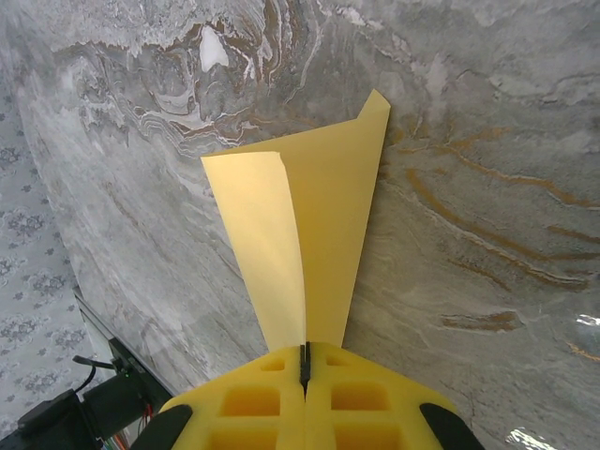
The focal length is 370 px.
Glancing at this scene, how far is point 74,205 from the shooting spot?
0.445 metres

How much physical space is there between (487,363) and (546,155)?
6.5 cm

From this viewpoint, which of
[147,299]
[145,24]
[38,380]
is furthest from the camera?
[38,380]

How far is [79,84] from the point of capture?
29.6cm

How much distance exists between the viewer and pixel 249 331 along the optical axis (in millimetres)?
218

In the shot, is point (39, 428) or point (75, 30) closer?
point (75, 30)

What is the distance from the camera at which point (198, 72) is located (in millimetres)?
172

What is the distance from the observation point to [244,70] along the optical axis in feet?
0.486

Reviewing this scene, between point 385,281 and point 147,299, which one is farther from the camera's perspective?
point 147,299

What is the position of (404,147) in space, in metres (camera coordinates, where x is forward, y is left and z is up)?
(0.109, -0.031, 0.023)

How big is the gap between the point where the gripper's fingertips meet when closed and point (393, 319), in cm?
5.2

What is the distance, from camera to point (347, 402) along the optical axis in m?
0.072

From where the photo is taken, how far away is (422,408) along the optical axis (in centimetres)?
6.1

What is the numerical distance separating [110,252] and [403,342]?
36.0 centimetres

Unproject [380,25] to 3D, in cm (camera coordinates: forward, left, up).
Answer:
(10.2, -2.2, 5.6)

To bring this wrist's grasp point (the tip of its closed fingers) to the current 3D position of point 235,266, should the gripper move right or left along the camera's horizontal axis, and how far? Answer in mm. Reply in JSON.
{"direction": "left", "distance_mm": 38}

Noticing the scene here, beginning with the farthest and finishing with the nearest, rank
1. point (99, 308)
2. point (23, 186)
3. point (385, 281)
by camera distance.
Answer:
point (23, 186), point (99, 308), point (385, 281)

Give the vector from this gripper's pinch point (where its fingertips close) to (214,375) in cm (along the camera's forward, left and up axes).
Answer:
(19.3, 6.9, -8.2)

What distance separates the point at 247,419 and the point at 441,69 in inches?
3.61

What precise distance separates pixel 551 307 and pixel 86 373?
84.3cm

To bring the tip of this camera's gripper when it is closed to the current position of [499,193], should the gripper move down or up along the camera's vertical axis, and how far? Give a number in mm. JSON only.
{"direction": "up", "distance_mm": 44}

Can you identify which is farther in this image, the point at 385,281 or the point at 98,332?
the point at 98,332

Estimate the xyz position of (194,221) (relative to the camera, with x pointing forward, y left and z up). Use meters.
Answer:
(0.224, 0.065, 0.002)

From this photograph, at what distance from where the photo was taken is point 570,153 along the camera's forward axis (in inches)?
3.16

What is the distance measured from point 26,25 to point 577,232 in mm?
460

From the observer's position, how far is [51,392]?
0.682m

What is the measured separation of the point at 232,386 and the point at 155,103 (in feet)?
0.621
